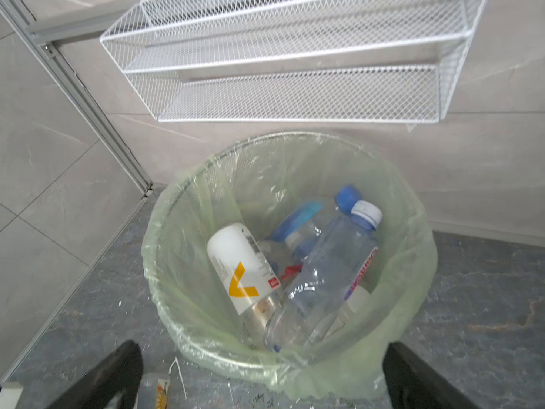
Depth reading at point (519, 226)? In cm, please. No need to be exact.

48 cm

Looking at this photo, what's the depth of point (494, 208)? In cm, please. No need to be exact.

47 cm

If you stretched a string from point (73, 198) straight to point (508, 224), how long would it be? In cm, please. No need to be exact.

99 cm

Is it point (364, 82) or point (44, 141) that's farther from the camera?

point (44, 141)

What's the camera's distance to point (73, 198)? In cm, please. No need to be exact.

65 cm

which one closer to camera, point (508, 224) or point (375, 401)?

point (375, 401)

